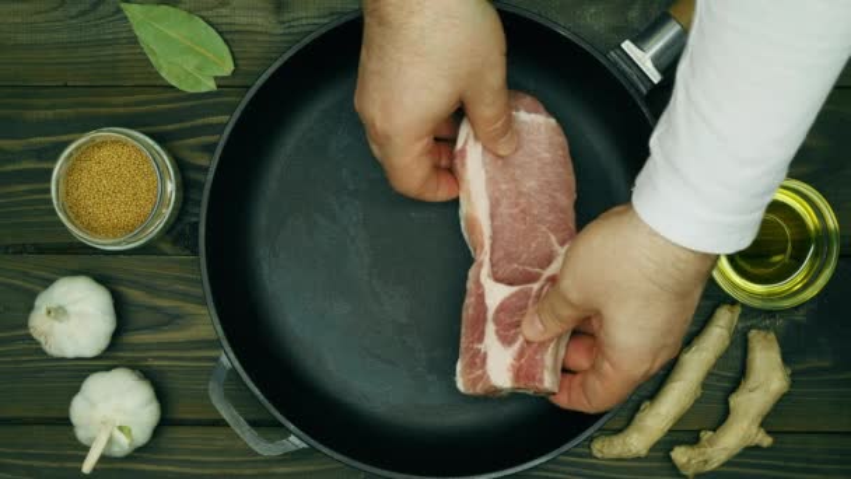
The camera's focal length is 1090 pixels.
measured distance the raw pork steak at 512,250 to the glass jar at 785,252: 7.6 inches
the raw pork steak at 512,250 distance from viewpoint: 26.7 inches
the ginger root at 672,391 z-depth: 27.7 inches
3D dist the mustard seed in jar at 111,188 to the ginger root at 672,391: 15.3 inches
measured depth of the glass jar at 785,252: 28.6 inches
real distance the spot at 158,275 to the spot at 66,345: 3.0 inches
